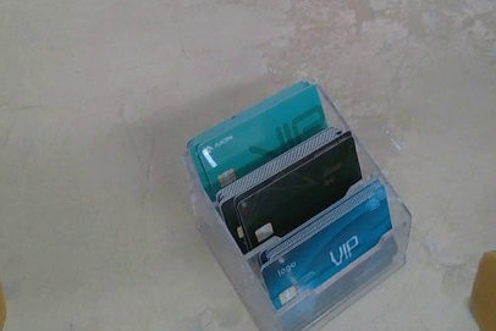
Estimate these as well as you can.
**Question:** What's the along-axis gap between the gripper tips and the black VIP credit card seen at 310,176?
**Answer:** Close to 0.166m.

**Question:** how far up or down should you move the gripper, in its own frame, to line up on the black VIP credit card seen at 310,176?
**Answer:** Shift 0.091m down.

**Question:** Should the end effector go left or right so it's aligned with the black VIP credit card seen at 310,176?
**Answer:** That's right.

